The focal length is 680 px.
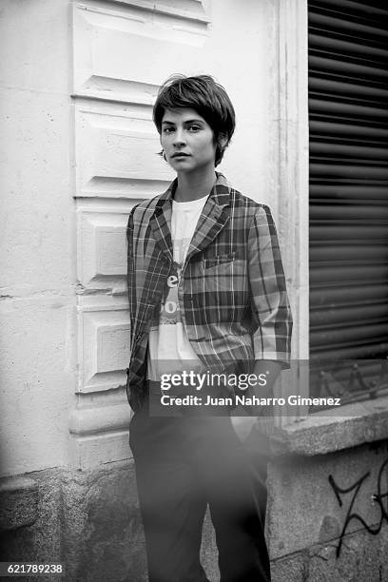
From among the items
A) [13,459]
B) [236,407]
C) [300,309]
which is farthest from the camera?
[300,309]

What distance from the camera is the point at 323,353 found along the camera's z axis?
3.86 m

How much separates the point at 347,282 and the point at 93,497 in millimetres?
1912

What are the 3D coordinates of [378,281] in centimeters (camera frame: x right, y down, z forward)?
(112, -6, 412)

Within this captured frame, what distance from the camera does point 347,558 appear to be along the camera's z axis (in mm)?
3826

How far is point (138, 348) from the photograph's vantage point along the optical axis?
2586 millimetres

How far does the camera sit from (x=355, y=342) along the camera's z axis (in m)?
3.98

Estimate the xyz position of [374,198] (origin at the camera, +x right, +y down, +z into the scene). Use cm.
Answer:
(108, -55, 406)

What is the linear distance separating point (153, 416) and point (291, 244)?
4.57 feet

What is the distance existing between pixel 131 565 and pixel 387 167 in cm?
268

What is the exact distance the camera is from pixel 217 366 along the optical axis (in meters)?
2.44

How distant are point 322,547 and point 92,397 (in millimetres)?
1652

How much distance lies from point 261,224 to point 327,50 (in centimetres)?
178

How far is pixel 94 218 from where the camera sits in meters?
2.97

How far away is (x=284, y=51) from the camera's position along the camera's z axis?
3.46 metres

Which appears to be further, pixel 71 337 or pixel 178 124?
pixel 71 337

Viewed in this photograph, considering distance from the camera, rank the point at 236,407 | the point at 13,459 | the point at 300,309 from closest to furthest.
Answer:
the point at 236,407 < the point at 13,459 < the point at 300,309

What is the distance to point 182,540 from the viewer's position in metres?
2.47

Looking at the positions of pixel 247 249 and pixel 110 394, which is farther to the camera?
pixel 110 394

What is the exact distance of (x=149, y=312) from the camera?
8.42 feet

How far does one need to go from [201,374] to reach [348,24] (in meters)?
2.48

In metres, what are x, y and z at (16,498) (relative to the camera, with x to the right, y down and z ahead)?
(-0.74, 0.87, 2.85)

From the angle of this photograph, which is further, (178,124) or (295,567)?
(295,567)
